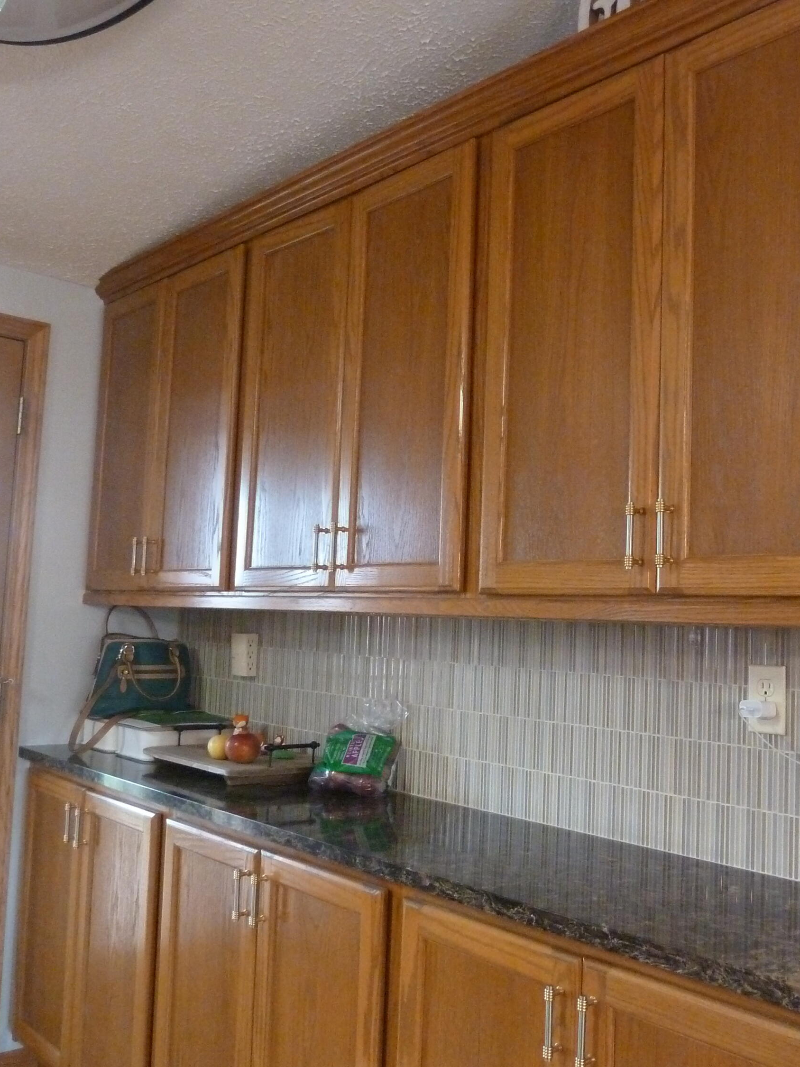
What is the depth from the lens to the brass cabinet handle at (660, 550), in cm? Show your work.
Opposite edges: (659, 497), (659, 570)
Real size parallel to the image plane ≈ 10.8 cm
Size in the image = 570 − 497 = 73 px
Focal length ≈ 1030 px
Distance = focal length × real size / size in the image = 1030 × 10.8 / 73 = 152.4 cm
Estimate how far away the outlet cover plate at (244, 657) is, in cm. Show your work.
Opposite edges: (244, 633), (244, 676)
Real size parallel to the image plane ≈ 12.4 cm
Size in the image = 676 − 633 = 43 px
Distance = focal length × real size / size in the image = 1030 × 12.4 / 43 = 297.0 cm
